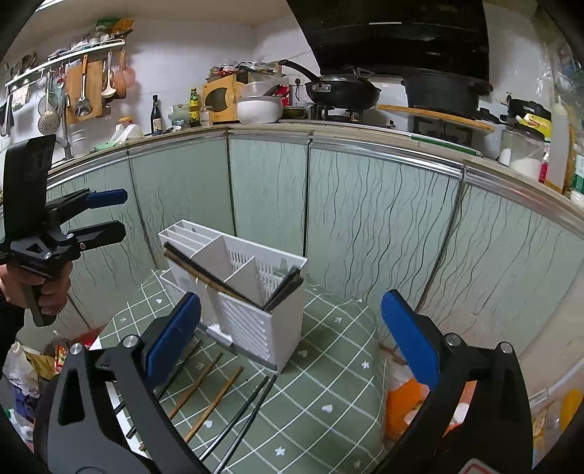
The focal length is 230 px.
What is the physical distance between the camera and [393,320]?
95 millimetres

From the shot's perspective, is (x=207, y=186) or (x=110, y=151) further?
(x=207, y=186)

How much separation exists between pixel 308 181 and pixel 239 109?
42.1 centimetres

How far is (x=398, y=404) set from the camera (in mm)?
428

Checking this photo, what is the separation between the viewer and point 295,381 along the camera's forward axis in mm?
295

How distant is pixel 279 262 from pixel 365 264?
443 mm

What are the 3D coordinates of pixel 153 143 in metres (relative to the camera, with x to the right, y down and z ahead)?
(-0.508, -0.336, 0.677)

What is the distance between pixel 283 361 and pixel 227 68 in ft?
4.510

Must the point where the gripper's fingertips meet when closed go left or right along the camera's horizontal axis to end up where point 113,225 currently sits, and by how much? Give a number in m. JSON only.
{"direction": "left", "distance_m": 0.141}

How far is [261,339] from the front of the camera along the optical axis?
26.1cm

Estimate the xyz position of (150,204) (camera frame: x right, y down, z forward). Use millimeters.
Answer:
(-549, -113, 756)

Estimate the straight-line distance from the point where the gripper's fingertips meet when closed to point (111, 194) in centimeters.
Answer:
23.8

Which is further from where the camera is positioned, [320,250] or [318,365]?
[320,250]

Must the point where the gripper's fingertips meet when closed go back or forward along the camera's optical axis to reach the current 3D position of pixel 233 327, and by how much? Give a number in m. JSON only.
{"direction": "forward", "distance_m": 0.153}

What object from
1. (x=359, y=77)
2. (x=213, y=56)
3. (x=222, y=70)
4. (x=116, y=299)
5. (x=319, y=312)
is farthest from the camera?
(x=213, y=56)

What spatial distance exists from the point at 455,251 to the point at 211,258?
0.524 metres

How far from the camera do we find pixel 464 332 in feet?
1.478

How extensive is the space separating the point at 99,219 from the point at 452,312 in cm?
118.4

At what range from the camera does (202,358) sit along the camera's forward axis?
319 millimetres

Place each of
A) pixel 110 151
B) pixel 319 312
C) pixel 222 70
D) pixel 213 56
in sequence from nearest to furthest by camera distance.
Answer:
pixel 319 312, pixel 110 151, pixel 222 70, pixel 213 56

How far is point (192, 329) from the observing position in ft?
0.305

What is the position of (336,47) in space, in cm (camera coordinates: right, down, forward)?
(23.0, -92.0, 81.4)

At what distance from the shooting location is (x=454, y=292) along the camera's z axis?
45.6cm

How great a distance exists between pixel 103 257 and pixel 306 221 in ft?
2.641

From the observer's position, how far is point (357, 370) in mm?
306

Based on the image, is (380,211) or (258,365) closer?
(258,365)

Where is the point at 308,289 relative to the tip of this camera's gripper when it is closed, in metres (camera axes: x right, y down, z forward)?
(0.041, 0.088, 0.356)
